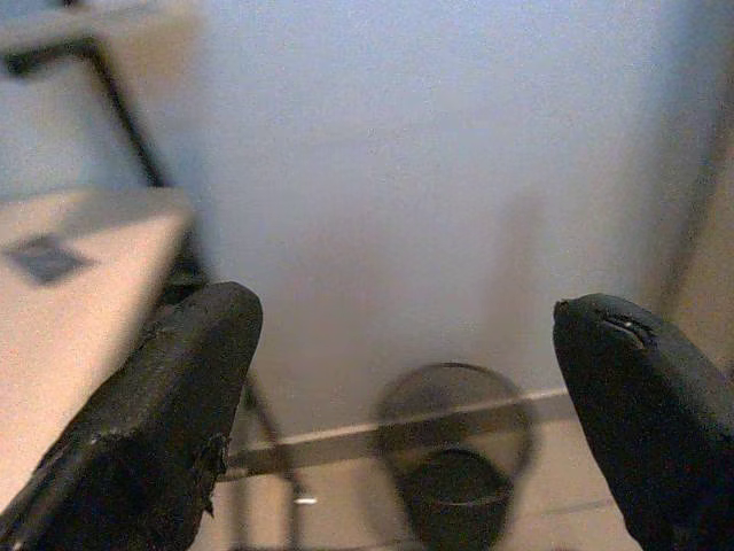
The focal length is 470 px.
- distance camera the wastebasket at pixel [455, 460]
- 89.8 centimeters or so.
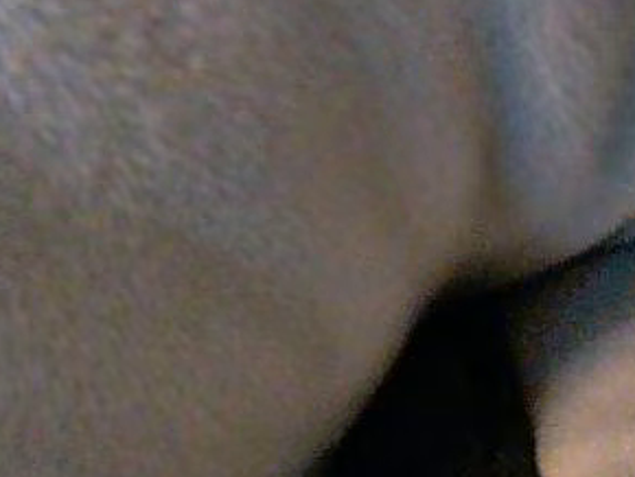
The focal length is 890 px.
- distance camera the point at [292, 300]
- 5.7 centimeters or so.
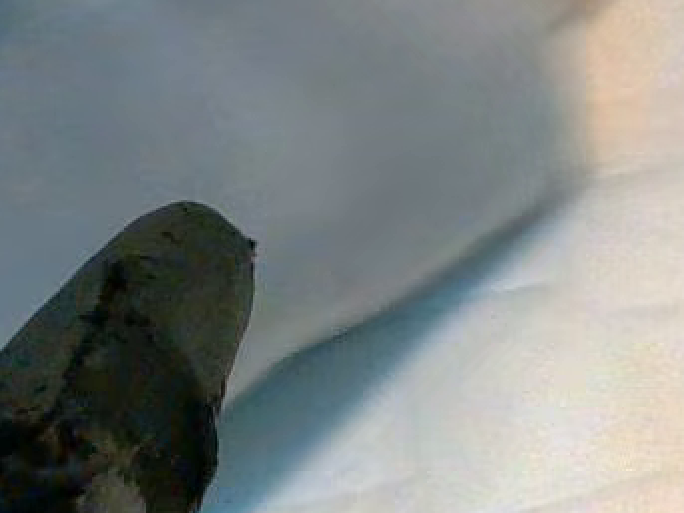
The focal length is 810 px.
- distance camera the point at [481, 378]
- 34.7 centimeters or so.
